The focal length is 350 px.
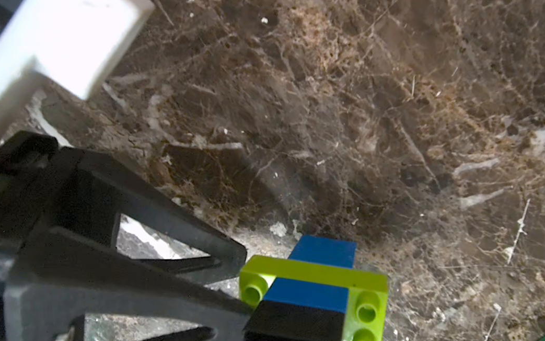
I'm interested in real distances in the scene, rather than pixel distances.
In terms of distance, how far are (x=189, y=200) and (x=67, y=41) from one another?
12.4 cm

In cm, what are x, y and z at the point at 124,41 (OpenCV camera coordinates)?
(-3.8, -3.1, 10.5)

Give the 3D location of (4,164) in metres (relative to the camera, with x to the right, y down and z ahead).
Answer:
(-0.096, -0.001, 0.147)

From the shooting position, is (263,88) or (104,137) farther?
(104,137)

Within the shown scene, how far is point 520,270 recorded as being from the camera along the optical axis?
0.174 metres

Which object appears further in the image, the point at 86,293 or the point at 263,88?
the point at 263,88

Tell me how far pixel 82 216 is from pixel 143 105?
0.077 metres

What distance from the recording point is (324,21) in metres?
0.186

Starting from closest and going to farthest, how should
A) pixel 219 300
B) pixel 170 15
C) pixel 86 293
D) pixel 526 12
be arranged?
pixel 86 293, pixel 219 300, pixel 526 12, pixel 170 15

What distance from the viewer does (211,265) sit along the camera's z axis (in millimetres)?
179

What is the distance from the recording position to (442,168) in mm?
179

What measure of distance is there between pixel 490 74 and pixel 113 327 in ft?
0.878

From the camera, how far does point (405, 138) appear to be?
182mm

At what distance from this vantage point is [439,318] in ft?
0.617

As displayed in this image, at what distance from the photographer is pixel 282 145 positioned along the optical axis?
0.654ft

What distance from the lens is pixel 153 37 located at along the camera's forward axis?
0.688 ft

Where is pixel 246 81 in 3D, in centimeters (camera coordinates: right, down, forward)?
(-1.2, -4.4, 20.0)

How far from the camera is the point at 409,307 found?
19.2 cm

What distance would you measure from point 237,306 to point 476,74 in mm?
155

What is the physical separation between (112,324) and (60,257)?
15.1 centimetres

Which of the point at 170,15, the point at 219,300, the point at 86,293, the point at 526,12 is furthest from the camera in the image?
the point at 170,15

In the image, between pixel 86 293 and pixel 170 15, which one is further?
pixel 170 15

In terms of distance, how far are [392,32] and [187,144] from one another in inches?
4.92
